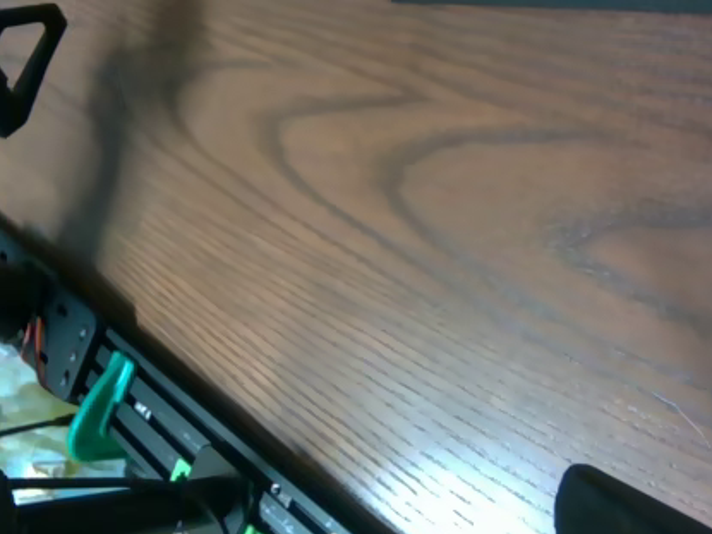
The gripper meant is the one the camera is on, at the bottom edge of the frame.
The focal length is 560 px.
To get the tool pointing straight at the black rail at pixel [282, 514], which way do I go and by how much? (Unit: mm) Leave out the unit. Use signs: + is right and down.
2, 142
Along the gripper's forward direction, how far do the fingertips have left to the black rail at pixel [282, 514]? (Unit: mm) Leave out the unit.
141
